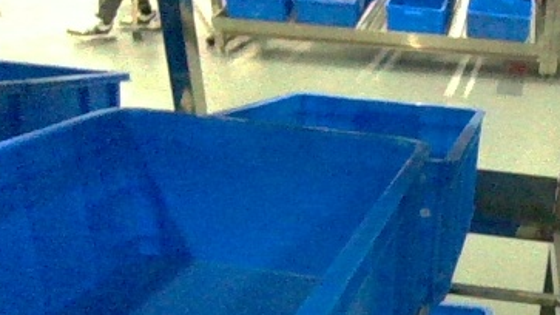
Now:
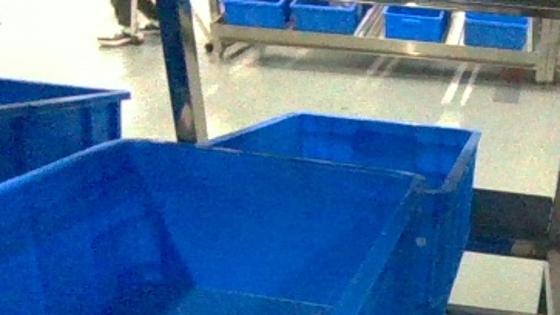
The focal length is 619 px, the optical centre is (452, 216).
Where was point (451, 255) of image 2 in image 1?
[455, 228]
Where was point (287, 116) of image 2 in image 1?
[288, 95]
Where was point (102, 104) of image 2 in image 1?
[100, 84]
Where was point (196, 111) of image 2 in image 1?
[196, 97]
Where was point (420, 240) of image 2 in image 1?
[423, 211]
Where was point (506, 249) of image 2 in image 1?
[511, 230]
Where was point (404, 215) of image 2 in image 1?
[408, 177]
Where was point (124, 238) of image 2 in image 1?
[120, 208]
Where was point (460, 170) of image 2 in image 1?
[464, 142]
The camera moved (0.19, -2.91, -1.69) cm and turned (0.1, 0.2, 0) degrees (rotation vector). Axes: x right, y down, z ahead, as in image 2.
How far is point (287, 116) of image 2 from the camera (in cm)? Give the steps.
Same point in image 1: (288, 95)
Lens distortion: small
With the camera's turn undone = (288, 95) rotated by (-0.1, -0.2, 0) degrees = (286, 96)
Disparity in y = 96 - 116 = -20 px
Pixels from centre = 96 - 216 = -120 px
Depth = (focal length * move down - pixels from centre * move ahead) / disparity = (619 * (-2.91) - (-120) * (-1.69)) / (-20) = (-1801.29 - 202.8) / (-20) = -2004.09 / (-20) = 100.2 cm
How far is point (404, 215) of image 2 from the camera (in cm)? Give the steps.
Same point in image 1: (408, 177)
Lens distortion: small
With the camera's turn undone = (408, 177) rotated by (-0.1, -0.2, 0) degrees = (406, 178)
Disparity in y = 178 - 215 = -37 px
Pixels from centre = 178 - 216 = -38 px
Depth = (focal length * move down - pixels from centre * move ahead) / disparity = (619 * (-2.91) - (-38) * (-1.69)) / (-37) = (-1801.29 - 64.22) / (-37) = -1865.51 / (-37) = 50.4 cm
